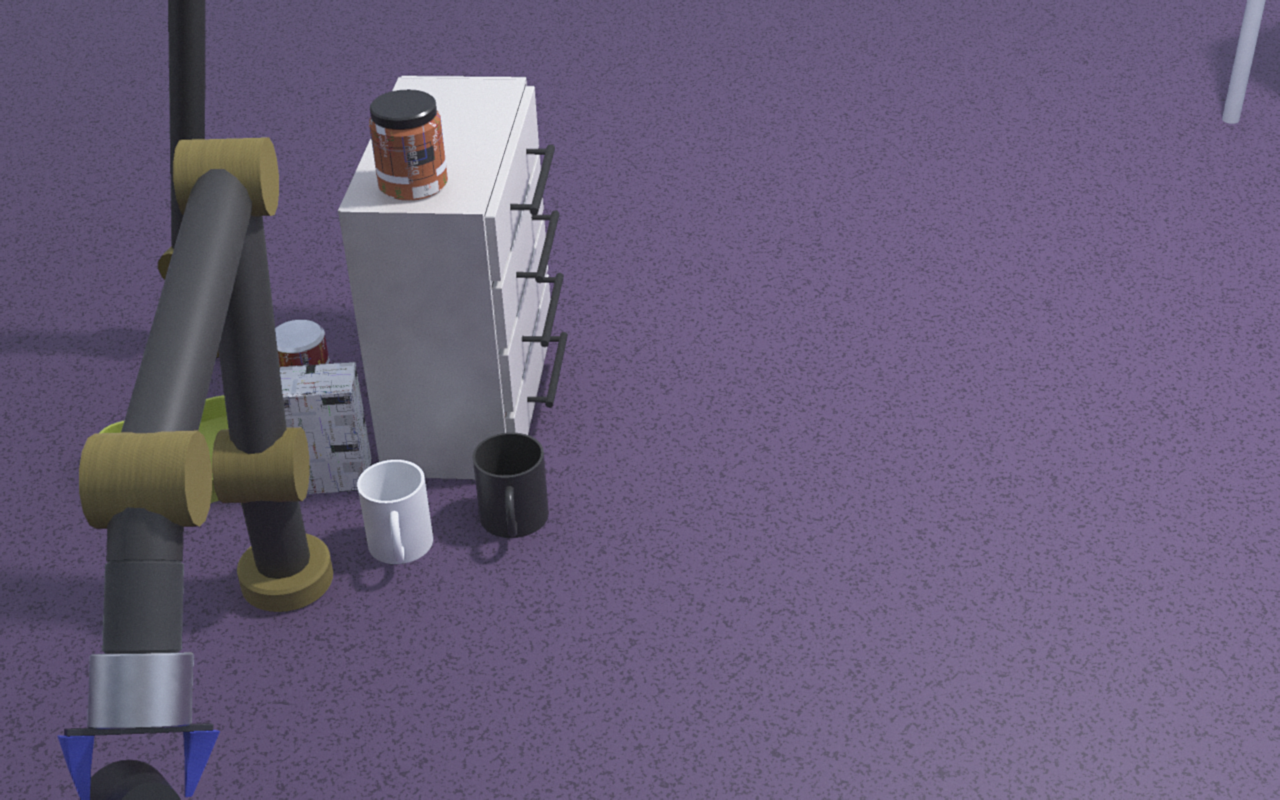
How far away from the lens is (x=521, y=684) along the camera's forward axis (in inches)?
69.31

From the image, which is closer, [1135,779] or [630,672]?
[1135,779]

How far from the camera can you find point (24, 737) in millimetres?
1720

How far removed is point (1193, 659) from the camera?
1.761 meters

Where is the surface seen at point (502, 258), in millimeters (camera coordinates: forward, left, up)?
(1872, 161, 166)

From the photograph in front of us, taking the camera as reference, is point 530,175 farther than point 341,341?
No

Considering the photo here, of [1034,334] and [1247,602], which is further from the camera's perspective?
[1034,334]

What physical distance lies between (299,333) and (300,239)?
445mm

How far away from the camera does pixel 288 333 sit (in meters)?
2.124

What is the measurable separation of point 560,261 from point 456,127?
0.506 m

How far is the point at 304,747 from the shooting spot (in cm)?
169.8

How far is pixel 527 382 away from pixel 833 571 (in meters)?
0.480

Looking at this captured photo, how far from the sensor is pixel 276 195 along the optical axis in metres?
1.708

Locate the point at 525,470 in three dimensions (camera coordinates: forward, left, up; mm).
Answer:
(1991, 142, -88)

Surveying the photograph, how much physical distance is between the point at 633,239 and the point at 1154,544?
0.957m

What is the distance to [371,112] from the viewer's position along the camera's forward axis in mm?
1786

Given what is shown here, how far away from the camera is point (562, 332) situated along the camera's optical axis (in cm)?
220.2

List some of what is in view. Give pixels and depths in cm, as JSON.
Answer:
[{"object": "box", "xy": [328, 423], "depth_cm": 196.4}]
